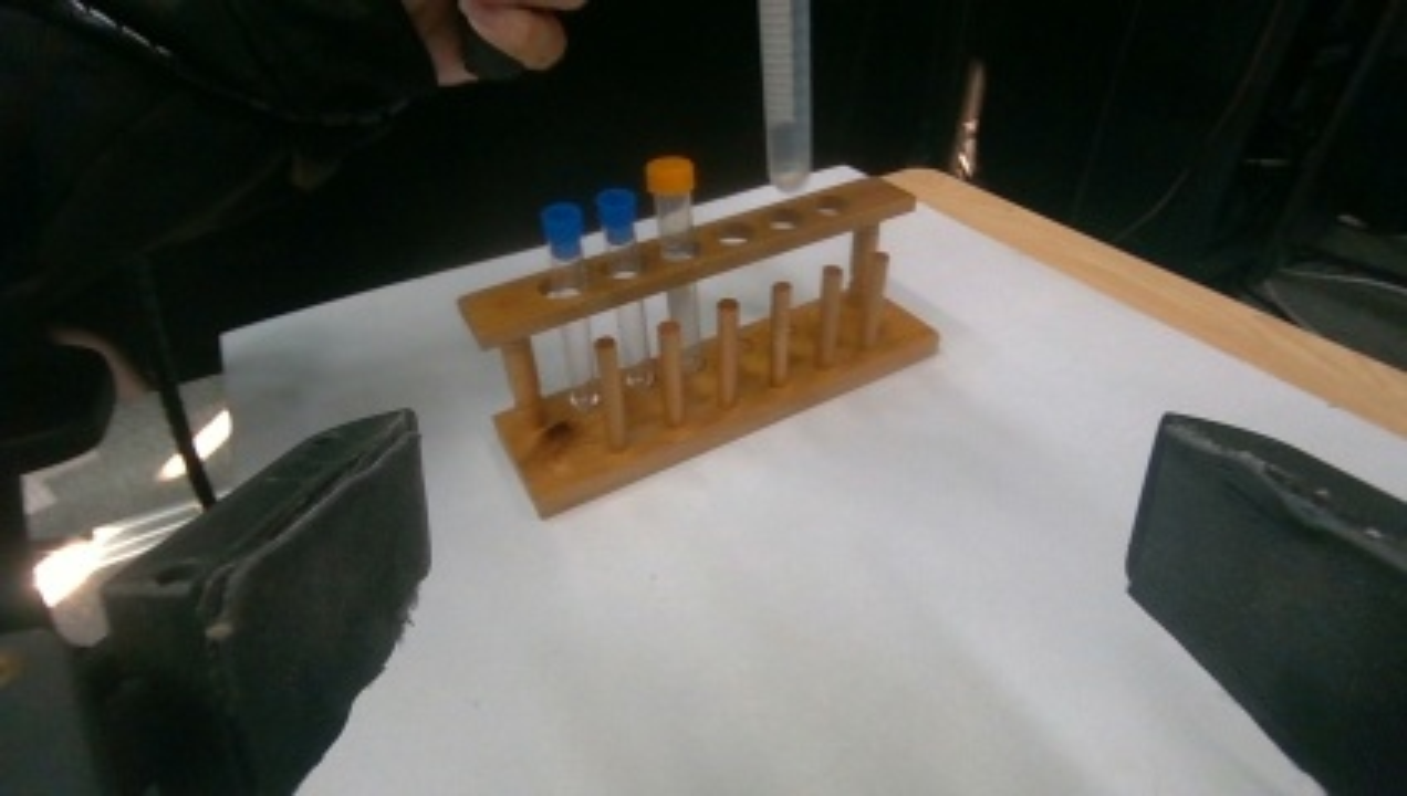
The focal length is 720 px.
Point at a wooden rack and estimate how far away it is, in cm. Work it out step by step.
Location: (824, 346)
Endpoints: (516, 402), (884, 290)
Span in the image = √((884 − 516)² + (402 − 290)²) = 385 px
Actual span ≈ 19.5 cm
Depth = focal length × actual span ÷ span in the image = 720 × 19.5 ÷ 385 = 36.5 cm
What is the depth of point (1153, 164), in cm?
132.7
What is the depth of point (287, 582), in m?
0.063
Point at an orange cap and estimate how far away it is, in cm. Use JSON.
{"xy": [665, 170], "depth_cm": 31.7}
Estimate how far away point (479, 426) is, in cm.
38.2
